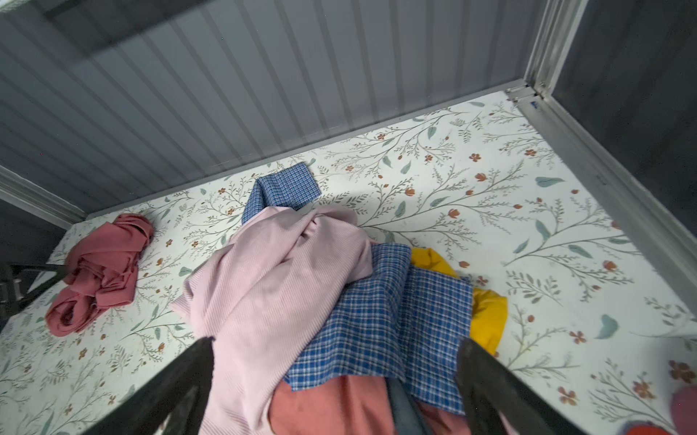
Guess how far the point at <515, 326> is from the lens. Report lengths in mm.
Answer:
265mm
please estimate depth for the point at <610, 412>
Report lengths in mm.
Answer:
213mm
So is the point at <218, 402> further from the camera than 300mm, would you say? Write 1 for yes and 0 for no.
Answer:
0
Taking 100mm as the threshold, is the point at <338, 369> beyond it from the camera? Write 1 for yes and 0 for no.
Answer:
1
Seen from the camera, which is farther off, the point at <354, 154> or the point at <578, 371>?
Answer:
The point at <354, 154>
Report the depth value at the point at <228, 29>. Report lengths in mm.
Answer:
400mm
